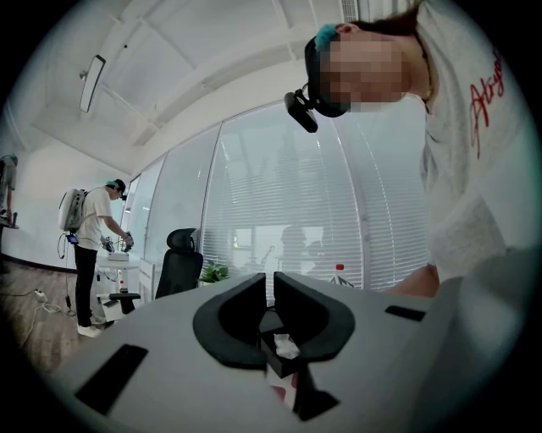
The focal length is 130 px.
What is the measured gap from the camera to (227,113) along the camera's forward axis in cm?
123.8

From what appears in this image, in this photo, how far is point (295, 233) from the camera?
2.386 ft

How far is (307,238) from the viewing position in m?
0.70

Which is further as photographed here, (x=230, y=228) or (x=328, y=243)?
(x=230, y=228)

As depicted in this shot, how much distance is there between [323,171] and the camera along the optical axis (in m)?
0.75

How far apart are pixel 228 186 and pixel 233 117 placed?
871mm

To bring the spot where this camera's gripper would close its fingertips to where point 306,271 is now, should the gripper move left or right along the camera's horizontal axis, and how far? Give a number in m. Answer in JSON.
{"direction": "right", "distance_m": 0.188}

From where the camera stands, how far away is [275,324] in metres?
0.33

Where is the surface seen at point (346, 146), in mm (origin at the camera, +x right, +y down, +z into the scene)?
(513, -454, 730)

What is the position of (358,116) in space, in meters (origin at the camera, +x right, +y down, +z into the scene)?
(0.694, -0.773, 0.742)

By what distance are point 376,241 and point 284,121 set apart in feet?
3.62

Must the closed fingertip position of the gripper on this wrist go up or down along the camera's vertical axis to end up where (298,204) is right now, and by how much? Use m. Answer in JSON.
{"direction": "up", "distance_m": 0.112}

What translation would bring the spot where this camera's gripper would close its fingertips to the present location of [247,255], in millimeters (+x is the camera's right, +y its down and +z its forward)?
(-156, 218, 686)

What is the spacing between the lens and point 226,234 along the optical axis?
88.3 cm

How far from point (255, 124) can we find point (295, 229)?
39.98 inches

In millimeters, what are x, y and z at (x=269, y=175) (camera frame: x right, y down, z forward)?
(-6, -269, 871)

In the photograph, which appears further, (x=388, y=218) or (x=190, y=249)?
(x=190, y=249)

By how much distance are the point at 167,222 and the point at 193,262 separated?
772 millimetres

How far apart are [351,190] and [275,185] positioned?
471 millimetres

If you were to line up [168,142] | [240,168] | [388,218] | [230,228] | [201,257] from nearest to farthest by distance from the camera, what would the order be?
[388,218], [201,257], [230,228], [240,168], [168,142]

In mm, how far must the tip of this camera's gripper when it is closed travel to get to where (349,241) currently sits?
663

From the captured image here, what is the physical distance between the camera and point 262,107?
1.07m

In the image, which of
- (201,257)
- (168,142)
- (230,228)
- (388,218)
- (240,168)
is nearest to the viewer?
(388,218)

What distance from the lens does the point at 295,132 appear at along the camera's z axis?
2.894ft

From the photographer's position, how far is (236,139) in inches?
42.18

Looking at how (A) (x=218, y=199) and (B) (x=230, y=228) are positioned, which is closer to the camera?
(B) (x=230, y=228)

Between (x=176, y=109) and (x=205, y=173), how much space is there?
229.0 centimetres
